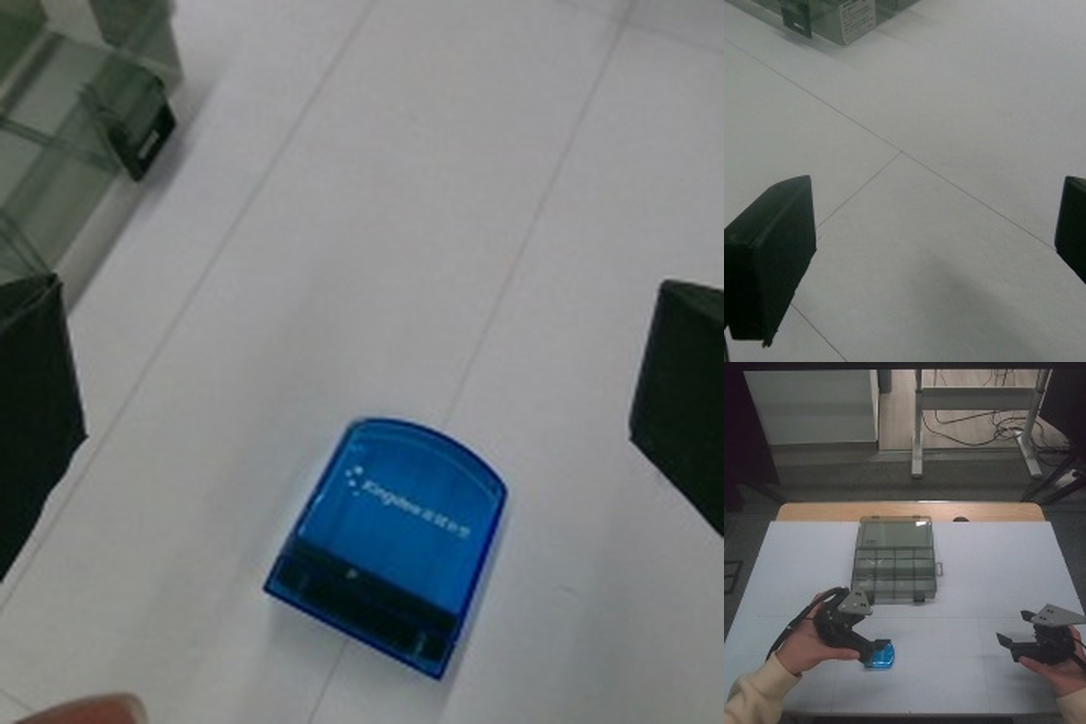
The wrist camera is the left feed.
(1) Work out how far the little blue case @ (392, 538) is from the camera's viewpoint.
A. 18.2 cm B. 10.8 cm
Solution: A
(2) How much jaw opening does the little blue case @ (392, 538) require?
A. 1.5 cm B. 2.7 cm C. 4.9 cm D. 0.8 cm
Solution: C
